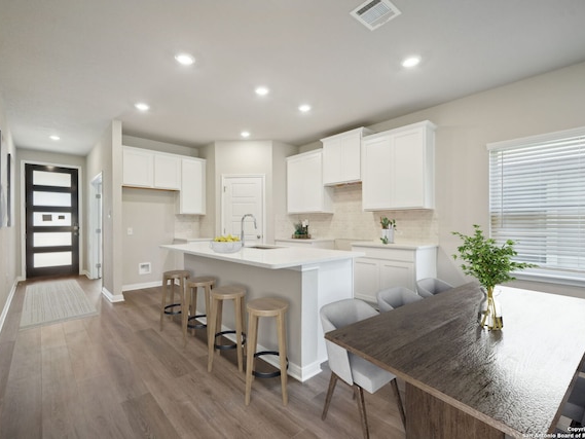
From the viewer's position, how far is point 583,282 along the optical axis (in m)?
2.89

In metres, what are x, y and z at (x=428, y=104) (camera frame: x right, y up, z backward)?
(1.76, 1.50, -3.86)

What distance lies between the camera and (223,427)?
1.72 metres

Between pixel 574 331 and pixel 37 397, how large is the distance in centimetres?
327

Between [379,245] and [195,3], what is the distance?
3.28 m

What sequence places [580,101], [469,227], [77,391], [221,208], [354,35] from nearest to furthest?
[77,391] < [354,35] < [580,101] < [469,227] < [221,208]

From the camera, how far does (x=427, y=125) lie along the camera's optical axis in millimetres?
3786

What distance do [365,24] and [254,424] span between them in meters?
2.91

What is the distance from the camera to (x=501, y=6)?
6.98 ft

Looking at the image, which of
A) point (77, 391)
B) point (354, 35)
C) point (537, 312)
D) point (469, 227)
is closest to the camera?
point (537, 312)

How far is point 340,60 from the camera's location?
2776mm

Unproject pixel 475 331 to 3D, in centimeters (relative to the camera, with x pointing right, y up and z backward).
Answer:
(87, -53, -142)

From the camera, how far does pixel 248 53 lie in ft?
8.66

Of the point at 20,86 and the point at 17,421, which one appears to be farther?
the point at 20,86

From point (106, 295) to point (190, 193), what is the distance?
221 centimetres

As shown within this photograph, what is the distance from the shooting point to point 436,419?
1212 mm

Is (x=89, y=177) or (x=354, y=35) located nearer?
(x=354, y=35)

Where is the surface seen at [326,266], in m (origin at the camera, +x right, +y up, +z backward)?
(0.28, -0.40, -2.49)

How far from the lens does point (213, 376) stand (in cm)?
227

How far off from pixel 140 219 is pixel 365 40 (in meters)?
4.61

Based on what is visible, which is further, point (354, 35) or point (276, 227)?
point (276, 227)

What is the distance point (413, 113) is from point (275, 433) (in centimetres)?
409

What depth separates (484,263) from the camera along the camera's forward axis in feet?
4.83
